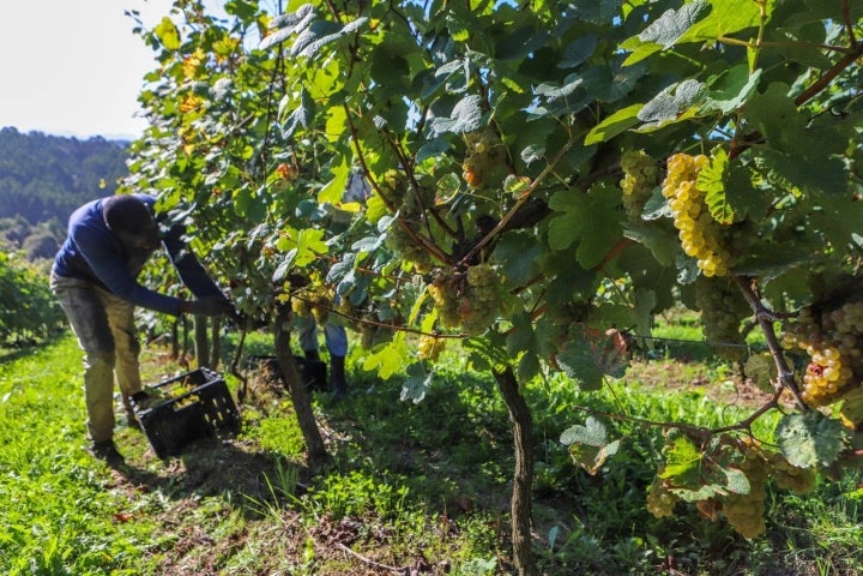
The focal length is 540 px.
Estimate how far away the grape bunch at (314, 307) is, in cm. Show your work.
Opposite edges: (291, 304), (332, 304)
Physical size: about 17.9 cm
Size in the image = 332 - 291 = 41 px
Distance = focal length * physical size / size in the image = 540 * 17.9 / 41 = 235.8 cm
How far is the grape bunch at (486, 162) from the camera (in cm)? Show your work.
Opposite edges: (483, 129), (483, 187)
Physical size: about 11.7 cm
Size in the image = 187 - 129 = 58 px
Distance = focal length * physical size / size in the image = 540 * 11.7 / 58 = 108.9 cm
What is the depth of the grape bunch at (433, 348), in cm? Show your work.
Opposite edges: (418, 346), (444, 346)
Physical size: about 7.5 cm
Size in the image = 444 - 418 = 26 px
Distance = focal length * physical size / size in the image = 540 * 7.5 / 26 = 155.8 cm
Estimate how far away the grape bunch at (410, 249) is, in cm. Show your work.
Opposite edges: (389, 227), (432, 264)
Physical size: about 13.4 cm
Size in the image = sqrt((432 - 389)^2 + (264 - 227)^2) = 57 px
Distance = focal length * physical size / size in the image = 540 * 13.4 / 57 = 126.9 cm
